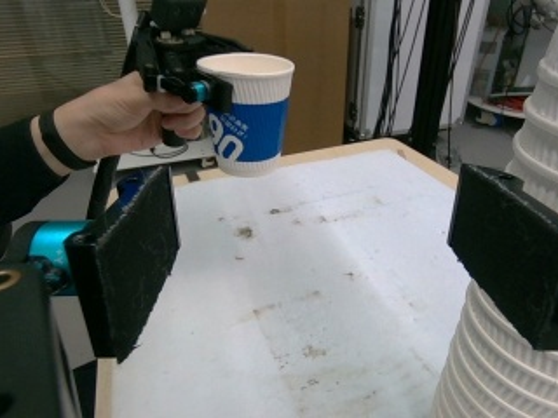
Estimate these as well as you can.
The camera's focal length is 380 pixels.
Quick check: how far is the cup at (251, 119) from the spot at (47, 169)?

8.4 inches.

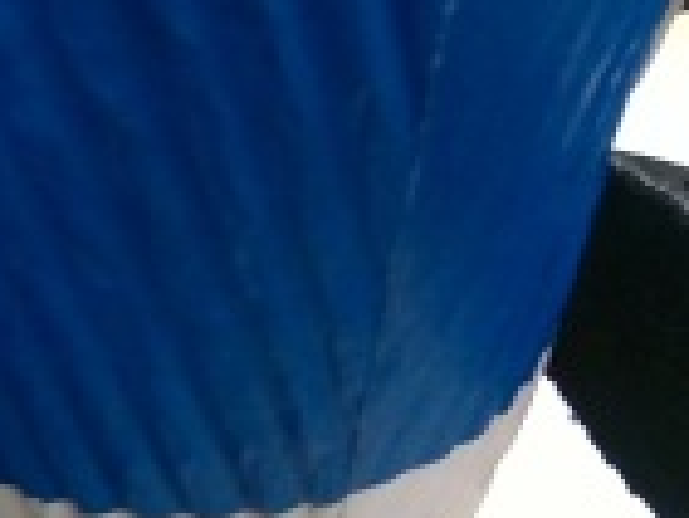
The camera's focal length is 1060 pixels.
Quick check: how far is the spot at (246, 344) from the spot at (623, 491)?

13.4 inches.

